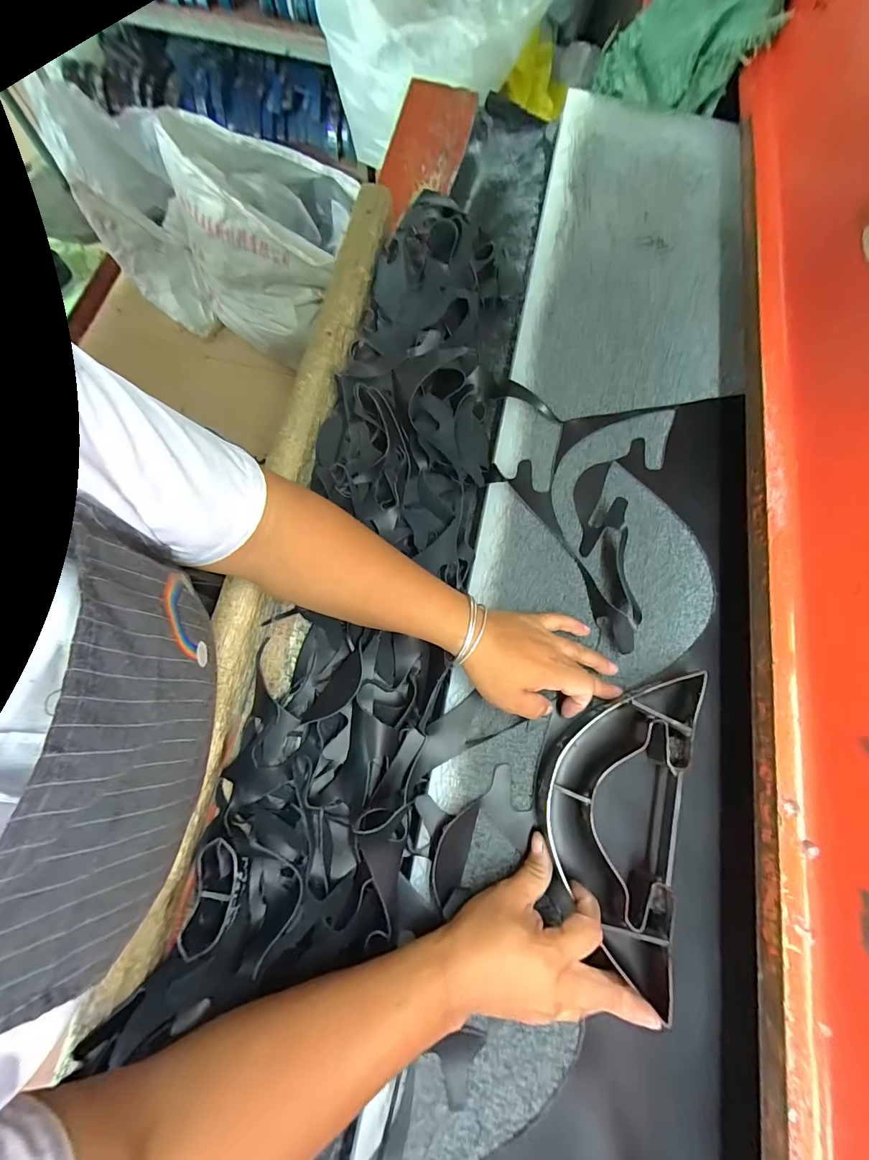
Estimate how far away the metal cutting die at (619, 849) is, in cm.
36.2
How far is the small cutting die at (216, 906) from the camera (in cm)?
32.8
